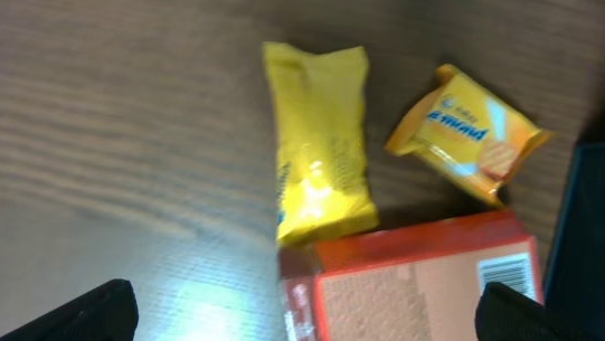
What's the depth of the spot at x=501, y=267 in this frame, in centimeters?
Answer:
19.7 cm
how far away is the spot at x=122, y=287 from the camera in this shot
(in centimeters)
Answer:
9.0 cm
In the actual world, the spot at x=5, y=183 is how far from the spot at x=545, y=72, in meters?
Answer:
0.358 m
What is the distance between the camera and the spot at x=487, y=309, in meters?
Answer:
0.090 m
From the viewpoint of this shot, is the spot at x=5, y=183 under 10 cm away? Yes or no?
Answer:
no
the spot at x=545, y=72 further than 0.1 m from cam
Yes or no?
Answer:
yes
